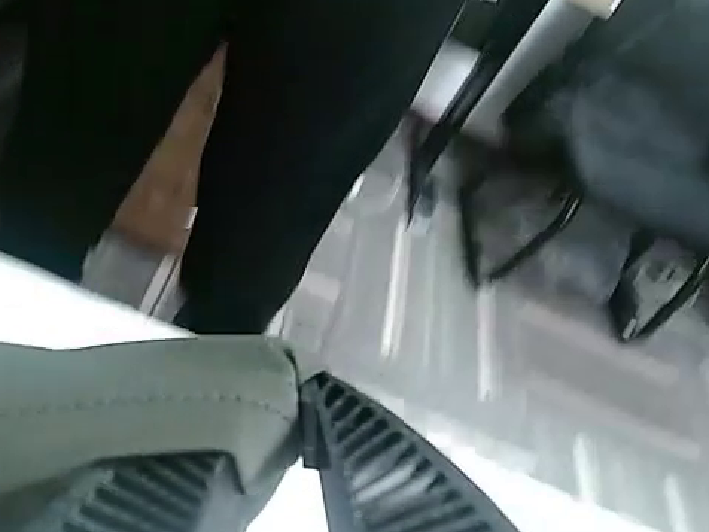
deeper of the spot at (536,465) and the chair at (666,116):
chair at (666,116)
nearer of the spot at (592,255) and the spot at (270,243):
spot at (270,243)
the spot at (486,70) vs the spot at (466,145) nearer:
spot at (486,70)
